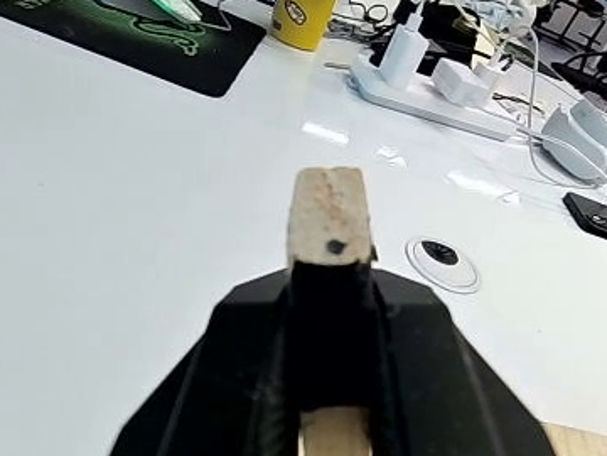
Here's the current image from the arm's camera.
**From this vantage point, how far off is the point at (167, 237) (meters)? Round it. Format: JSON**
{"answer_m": 0.28}

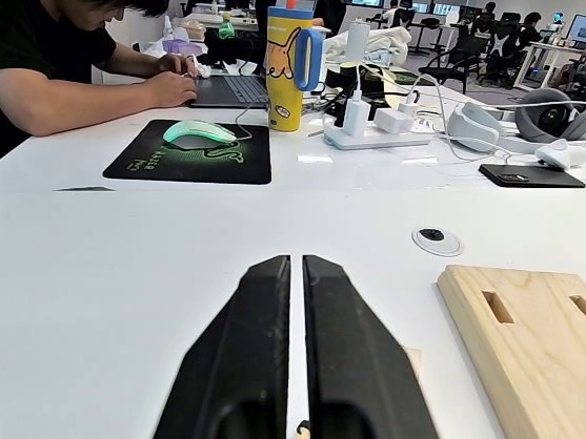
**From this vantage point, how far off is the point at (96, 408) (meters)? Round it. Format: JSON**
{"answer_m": 0.19}

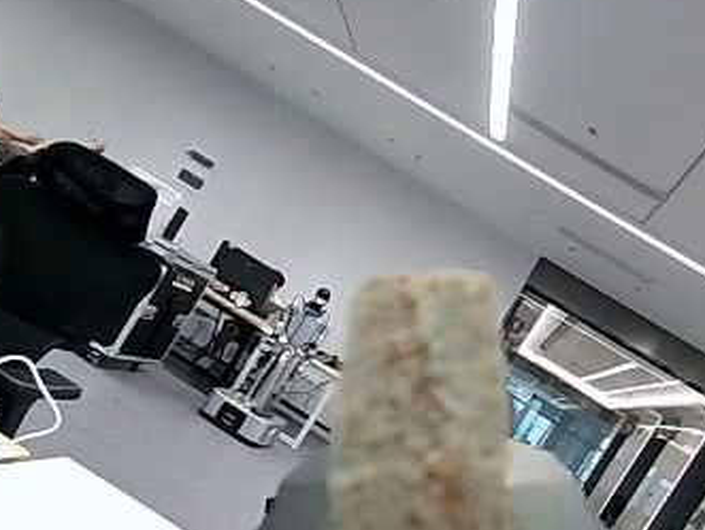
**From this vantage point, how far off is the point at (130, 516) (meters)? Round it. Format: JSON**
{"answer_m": 0.71}

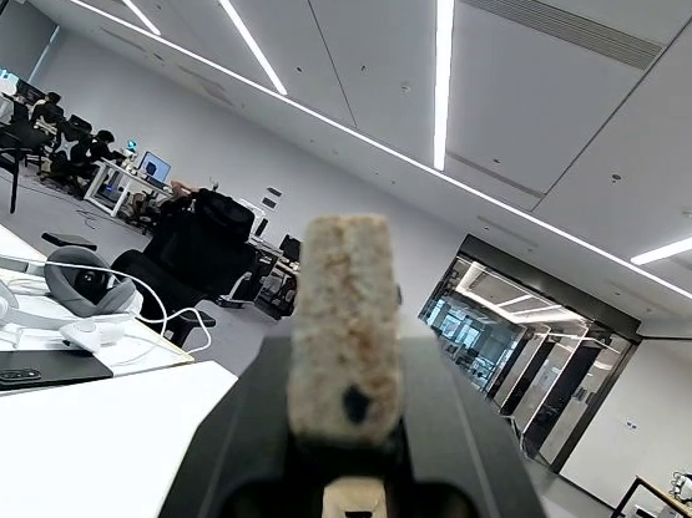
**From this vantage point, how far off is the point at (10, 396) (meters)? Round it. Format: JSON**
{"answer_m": 0.43}

